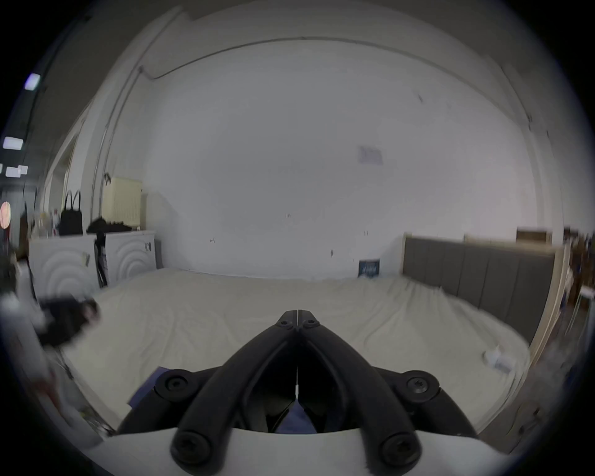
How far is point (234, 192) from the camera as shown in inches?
53.50

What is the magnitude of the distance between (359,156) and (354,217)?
0.509m

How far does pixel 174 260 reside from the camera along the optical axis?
1.419 metres

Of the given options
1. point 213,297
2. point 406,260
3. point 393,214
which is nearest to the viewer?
point 213,297

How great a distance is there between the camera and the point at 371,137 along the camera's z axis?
128.3 cm

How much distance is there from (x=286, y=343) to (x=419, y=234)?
5.379 feet

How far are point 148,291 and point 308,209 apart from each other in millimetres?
1232

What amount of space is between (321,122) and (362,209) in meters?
0.828

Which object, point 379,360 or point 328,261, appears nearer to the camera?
point 379,360

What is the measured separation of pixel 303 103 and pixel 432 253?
1565 mm

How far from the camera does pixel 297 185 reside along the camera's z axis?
4.384 ft

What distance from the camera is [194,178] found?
136.8cm

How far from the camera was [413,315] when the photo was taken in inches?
23.37

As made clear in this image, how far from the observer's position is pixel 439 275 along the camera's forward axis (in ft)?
2.523

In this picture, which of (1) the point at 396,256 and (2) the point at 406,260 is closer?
(2) the point at 406,260

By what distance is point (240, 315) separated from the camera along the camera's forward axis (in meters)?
0.669

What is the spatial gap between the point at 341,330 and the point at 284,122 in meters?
1.546

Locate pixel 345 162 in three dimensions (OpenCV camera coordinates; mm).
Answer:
(384, -611, 1310)

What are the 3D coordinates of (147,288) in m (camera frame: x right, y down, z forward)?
(-0.905, 0.301, 0.783)

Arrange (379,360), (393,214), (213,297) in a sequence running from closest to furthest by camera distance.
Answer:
(379,360) < (213,297) < (393,214)

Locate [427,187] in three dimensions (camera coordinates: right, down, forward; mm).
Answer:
(1181, -459, 1283)

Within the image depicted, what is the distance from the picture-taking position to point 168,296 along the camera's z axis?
0.738 metres

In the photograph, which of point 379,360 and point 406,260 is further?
point 406,260
